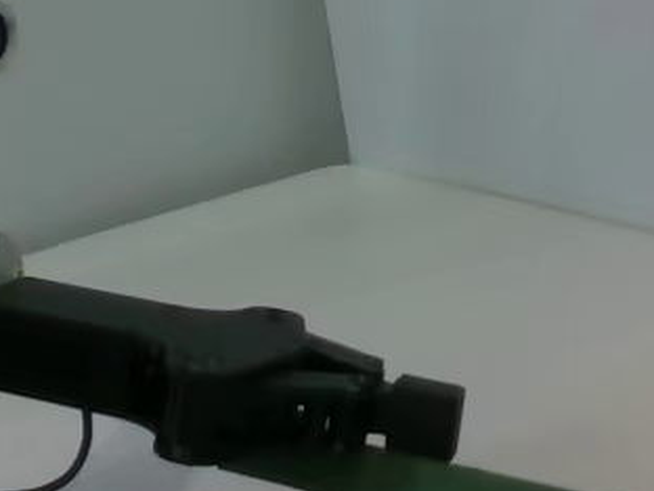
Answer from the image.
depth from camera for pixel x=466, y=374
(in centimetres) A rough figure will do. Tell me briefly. I'd estimate 57 cm.
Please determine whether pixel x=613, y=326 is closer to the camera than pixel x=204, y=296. yep
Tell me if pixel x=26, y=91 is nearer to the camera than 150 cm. yep
